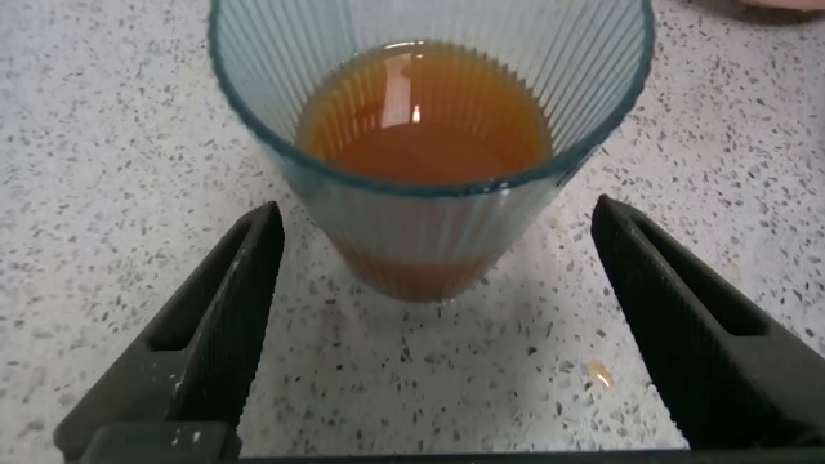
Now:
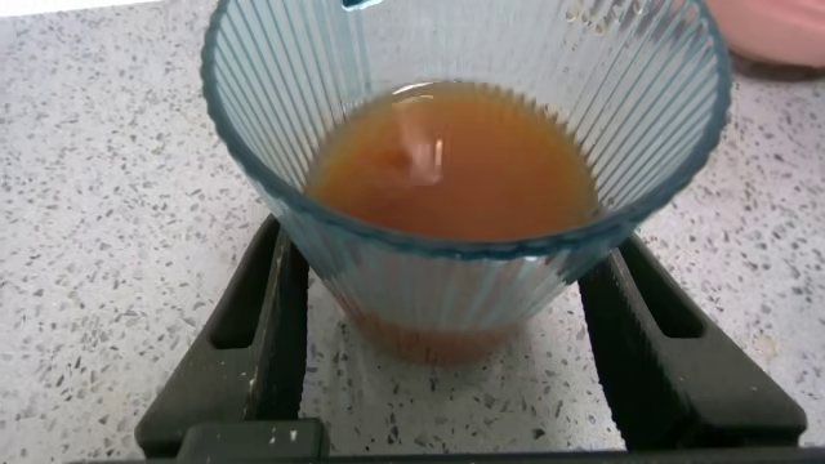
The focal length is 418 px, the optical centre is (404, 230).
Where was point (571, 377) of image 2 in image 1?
[561, 302]
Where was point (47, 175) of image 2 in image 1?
[62, 129]
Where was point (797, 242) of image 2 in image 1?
[768, 181]
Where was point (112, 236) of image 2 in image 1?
[134, 185]
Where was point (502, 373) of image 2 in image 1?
[500, 300]
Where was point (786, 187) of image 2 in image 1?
[765, 130]
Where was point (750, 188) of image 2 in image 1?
[731, 131]
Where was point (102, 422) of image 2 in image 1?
hidden
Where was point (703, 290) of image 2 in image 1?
[681, 225]
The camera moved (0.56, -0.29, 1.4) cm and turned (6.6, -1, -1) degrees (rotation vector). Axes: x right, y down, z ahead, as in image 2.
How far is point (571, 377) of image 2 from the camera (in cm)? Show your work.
In image 1: (561, 302)
Lens distortion: small
Without the rotation = (561, 302) rotated by (-6.6, 1, 1) degrees = (572, 356)
Disparity in y = 356 - 377 = -21 px
Pixels from centre = 356 - 230 = 126 px
Depth = (focal length × move down - pixels from centre × move ahead) / disparity = (418 × (-0.29) - 126 × 1.4) / (-21) = (-121.22 - 176.4) / (-21) = -297.62 / (-21) = 14.2 cm
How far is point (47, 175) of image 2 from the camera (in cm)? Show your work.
In image 1: (62, 129)
Lens distortion: small
Without the rotation = (62, 129) rotated by (-6.6, 1, 1) degrees = (82, 174)
Disparity in x = 82 - 47 = 35 px
Pixels from centre = 82 - 404 = -322 px
Depth = (focal length × move right - pixels from centre × move ahead) / disparity = (418 × 0.56 - (-322) × 1.4) / 35 = (234.08 - (-450.8)) / 35 = 684.88 / 35 = 19.6 cm
